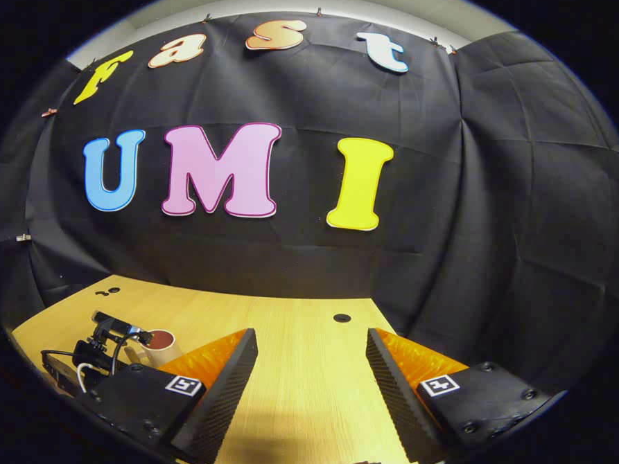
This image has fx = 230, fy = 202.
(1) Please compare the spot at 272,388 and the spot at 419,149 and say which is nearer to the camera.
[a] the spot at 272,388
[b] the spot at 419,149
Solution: a
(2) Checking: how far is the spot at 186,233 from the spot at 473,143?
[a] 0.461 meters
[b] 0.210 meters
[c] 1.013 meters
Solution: c
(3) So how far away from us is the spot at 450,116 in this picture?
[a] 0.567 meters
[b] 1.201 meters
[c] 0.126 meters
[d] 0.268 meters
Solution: a
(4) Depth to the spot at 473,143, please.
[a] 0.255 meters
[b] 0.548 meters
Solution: b
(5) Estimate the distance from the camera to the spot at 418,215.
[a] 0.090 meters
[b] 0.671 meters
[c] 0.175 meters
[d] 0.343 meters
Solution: b
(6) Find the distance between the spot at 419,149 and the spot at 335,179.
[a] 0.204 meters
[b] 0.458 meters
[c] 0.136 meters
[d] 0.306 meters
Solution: d
